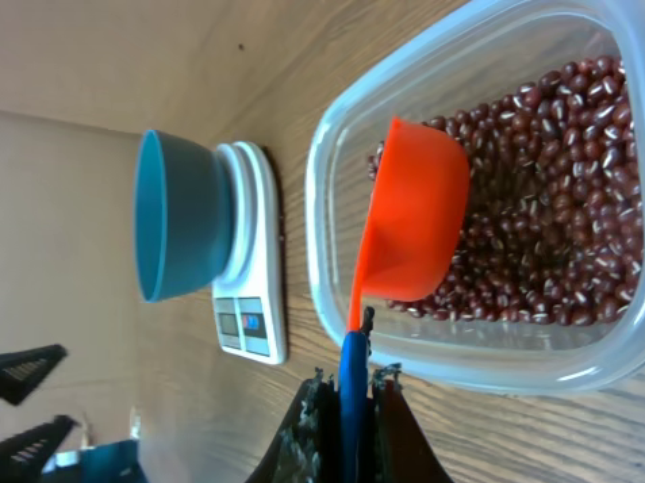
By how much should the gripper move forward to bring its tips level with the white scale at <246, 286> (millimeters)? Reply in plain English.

To be level with the white scale at <246, 286>, the gripper must still advance 294 mm.

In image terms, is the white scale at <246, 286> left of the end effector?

Yes

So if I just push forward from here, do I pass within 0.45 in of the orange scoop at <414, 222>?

No

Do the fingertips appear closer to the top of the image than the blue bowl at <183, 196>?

No.

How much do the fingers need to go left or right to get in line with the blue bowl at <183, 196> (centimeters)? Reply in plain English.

To line the gripper up with the blue bowl at <183, 196>, it needs to move 15.2 cm left.

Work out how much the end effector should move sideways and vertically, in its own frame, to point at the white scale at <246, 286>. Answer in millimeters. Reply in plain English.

To line the gripper up with the white scale at <246, 286> in its own frame, it should move 115 mm left and 144 mm down.

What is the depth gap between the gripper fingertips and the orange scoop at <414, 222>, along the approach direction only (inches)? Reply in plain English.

Along the tool axis, the orange scoop at <414, 222> sits beyond the tool tip by 2.2 in.

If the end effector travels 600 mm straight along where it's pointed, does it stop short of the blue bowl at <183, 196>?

No

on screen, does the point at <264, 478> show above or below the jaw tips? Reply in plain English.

The point at <264, 478> appears below the jaw tips in the image.

